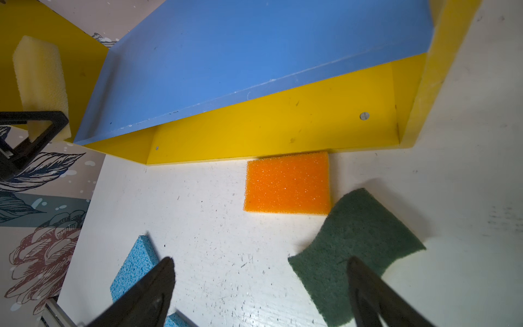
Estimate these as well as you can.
forward reach from the jaw tips to the wavy dark-green sponge at 356,241: 6.5 centimeters
the orange-topped sponge at 287,184 horizontal side vs hand: right
the wavy dark-green sponge at 356,241 sideways distance from gripper: right 9.2 centimeters
gripper advance to level with the orange-topped sponge at 287,184: 13.4 centimeters
